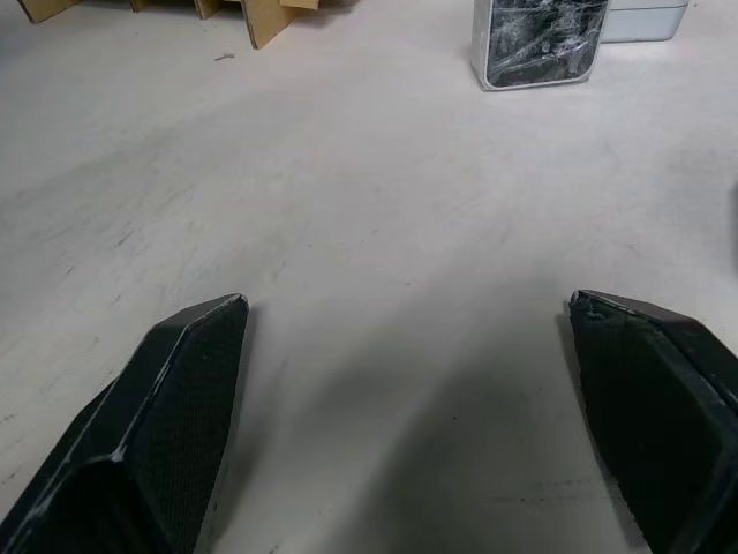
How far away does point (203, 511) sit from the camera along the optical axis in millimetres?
74

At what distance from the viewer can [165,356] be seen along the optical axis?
67mm

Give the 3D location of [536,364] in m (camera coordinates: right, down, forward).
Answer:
(0.037, 0.019, 0.098)

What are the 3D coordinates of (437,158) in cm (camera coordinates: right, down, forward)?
(2.4, -3.9, 14.9)

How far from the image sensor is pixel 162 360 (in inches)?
2.61

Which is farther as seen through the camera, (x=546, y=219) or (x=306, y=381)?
(x=546, y=219)

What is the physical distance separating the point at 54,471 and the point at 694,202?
15.7 centimetres

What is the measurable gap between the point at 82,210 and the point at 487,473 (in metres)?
0.141

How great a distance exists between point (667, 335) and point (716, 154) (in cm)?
10.7

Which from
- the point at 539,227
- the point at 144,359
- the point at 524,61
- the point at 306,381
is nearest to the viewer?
the point at 144,359

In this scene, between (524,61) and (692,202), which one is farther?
(524,61)

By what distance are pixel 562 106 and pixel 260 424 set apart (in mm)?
149

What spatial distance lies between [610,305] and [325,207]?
0.271 ft

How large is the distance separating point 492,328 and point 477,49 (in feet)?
0.387

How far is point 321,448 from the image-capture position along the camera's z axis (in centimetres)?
8.9

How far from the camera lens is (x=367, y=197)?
0.138 metres

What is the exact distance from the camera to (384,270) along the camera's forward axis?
4.68 inches

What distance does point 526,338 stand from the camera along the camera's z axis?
0.102 m

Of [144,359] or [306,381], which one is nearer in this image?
[144,359]

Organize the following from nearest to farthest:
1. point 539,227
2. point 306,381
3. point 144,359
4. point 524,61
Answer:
point 144,359 < point 306,381 < point 539,227 < point 524,61

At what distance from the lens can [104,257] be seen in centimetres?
13.0

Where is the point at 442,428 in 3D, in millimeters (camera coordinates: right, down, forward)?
(16, 30, 91)

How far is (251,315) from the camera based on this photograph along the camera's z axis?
0.112 m
